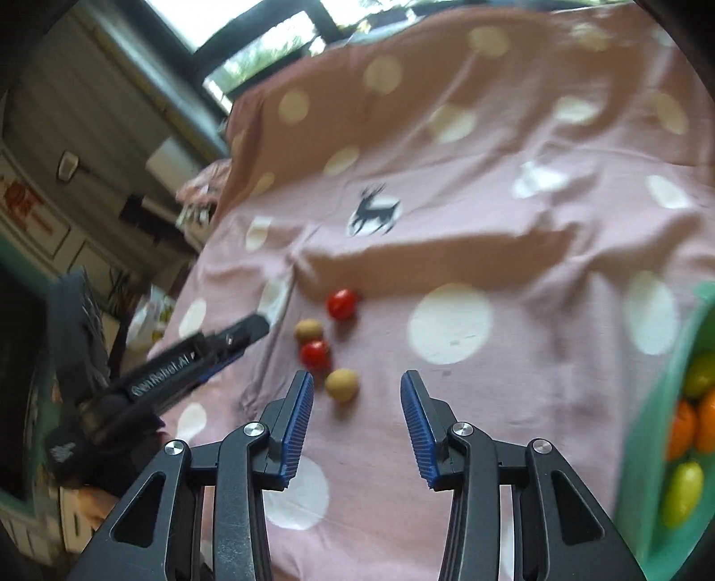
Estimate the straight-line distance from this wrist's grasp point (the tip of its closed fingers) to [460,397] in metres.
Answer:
0.09

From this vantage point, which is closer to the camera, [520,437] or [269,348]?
[520,437]

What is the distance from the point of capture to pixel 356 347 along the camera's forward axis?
0.24 meters

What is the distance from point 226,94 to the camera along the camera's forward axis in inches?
35.35

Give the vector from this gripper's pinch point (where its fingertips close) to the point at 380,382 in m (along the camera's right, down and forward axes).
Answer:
(0.017, 0.023, 0.082)

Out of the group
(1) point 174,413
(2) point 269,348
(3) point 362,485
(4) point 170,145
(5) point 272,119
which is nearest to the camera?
(3) point 362,485

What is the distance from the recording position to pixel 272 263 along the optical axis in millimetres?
332

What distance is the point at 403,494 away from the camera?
0.15 meters

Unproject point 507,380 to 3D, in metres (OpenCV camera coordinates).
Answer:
(0.104, 0.051, 0.165)

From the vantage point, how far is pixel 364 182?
359 millimetres

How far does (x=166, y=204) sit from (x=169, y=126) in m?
0.42

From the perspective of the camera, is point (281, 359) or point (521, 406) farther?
point (281, 359)

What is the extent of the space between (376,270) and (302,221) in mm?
179

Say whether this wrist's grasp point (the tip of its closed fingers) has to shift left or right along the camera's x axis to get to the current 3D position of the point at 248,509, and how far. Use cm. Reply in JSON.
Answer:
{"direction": "left", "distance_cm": 2.6}

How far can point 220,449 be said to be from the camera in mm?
65

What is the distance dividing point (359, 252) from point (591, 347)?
0.676 feet

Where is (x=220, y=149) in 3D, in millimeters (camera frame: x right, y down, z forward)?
(-561, -651, 906)

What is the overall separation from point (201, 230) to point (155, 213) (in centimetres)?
71.4

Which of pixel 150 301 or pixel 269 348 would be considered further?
pixel 150 301

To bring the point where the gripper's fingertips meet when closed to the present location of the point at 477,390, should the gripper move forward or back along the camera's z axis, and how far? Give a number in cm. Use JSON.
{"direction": "forward", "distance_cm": 4.4}

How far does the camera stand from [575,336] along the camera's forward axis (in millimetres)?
140

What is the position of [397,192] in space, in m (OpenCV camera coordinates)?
(0.050, -0.140, 0.317)

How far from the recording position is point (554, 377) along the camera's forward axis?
0.14 meters

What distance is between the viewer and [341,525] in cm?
15.7

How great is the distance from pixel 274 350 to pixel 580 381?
0.25 metres

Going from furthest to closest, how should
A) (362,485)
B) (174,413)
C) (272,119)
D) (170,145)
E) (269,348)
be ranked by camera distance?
1. (170,145)
2. (272,119)
3. (174,413)
4. (269,348)
5. (362,485)

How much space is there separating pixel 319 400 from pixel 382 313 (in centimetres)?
9.4
